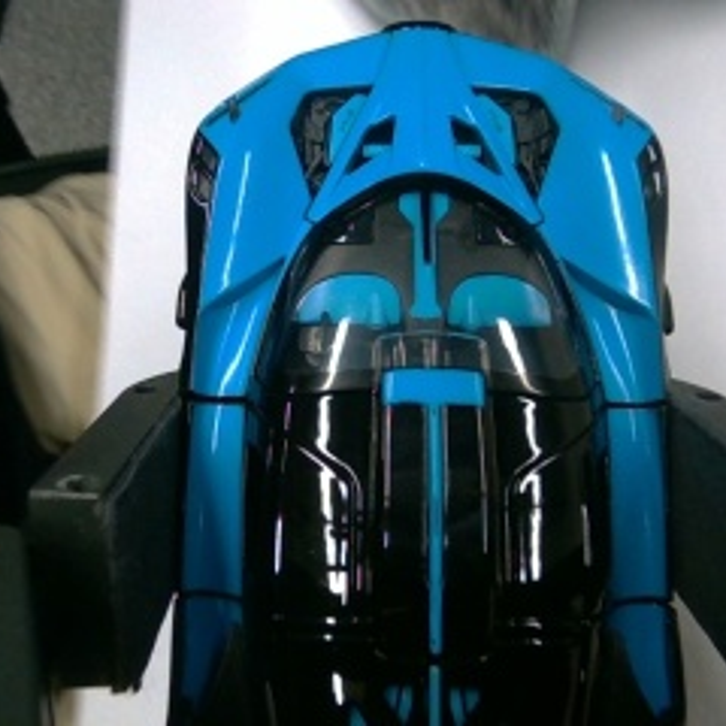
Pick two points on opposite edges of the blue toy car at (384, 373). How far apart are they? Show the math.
Actual size ~ 6.0 cm
Edges: (183, 373), (667, 373)
Size in pixels = 667 - 183 = 484 px
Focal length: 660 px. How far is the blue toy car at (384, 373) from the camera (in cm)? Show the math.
Depth = focal length * actual size / size in pixels = 660 * 6.0 / 484 = 8.2 cm
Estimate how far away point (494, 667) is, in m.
0.072
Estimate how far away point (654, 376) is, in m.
0.080
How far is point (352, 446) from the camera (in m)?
0.076
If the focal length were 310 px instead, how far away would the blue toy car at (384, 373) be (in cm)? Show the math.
Depth = focal length * actual size / size in pixels = 310 * 6.0 / 484 = 3.8 cm
